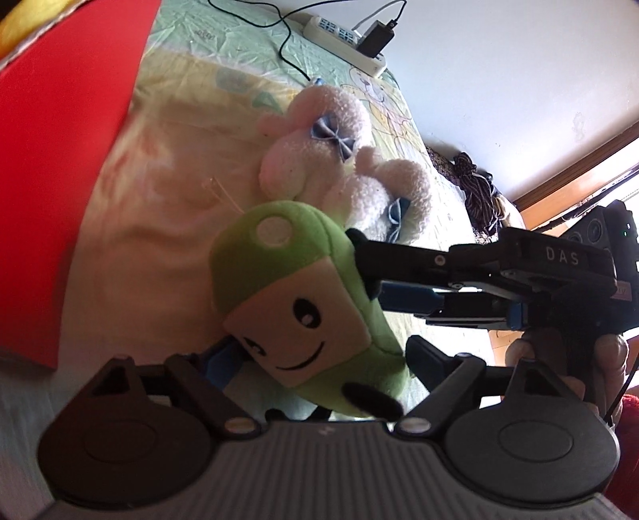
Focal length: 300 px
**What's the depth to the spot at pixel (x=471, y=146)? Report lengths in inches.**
Its depth is about 32.1 inches.

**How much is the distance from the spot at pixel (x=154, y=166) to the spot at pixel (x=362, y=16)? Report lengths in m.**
approx 0.530 metres

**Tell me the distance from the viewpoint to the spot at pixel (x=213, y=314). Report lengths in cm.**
Looks like 15.8 centimetres.

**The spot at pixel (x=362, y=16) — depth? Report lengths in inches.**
Roughly 17.0 inches from the viewpoint.

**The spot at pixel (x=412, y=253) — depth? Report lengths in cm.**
The spot at pixel (x=412, y=253) sits about 13.0 centimetres away.

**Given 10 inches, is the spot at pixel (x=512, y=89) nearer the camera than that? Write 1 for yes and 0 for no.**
0

